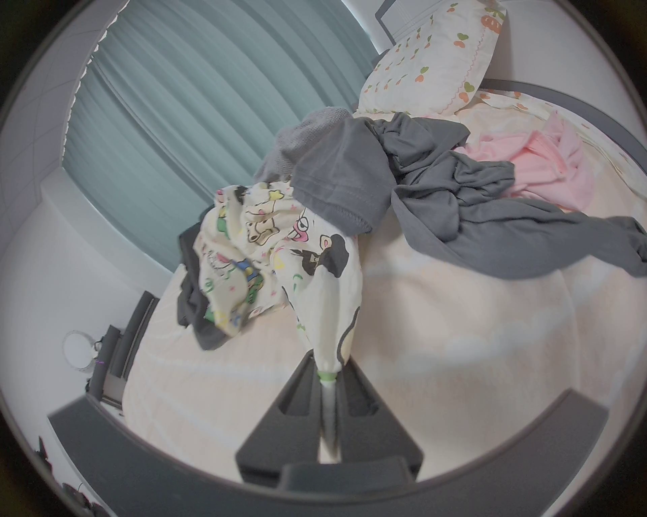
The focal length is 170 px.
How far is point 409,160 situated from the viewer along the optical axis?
140mm

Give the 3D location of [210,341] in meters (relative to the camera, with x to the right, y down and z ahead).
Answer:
(-0.153, 0.112, 0.199)

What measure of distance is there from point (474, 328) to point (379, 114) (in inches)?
26.21

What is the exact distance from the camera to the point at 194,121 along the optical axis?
0.893m

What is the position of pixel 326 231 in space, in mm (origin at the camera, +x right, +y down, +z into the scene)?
(3, -21, 130)

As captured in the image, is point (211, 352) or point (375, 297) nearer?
point (375, 297)

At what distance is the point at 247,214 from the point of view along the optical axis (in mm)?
206

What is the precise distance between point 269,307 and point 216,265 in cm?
9.1

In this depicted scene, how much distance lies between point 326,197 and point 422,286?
98 millimetres

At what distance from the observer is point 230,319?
179 millimetres

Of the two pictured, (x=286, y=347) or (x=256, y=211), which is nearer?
(x=286, y=347)

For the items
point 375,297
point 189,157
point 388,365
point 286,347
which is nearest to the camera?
point 388,365

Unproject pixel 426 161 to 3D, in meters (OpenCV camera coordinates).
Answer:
(0.096, -0.090, 0.134)

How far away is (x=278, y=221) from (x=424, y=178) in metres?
0.159

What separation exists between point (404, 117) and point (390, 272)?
0.155 metres

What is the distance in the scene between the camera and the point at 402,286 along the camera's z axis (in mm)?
121

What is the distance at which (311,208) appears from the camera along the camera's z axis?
0.141 meters

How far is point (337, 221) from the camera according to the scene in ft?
0.406

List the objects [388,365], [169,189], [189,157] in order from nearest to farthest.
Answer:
[388,365] → [189,157] → [169,189]

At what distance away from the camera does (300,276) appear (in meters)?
0.106

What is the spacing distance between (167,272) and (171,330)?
2.550m

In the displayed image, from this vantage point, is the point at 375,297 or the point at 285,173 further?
the point at 285,173

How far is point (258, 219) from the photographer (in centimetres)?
20.2
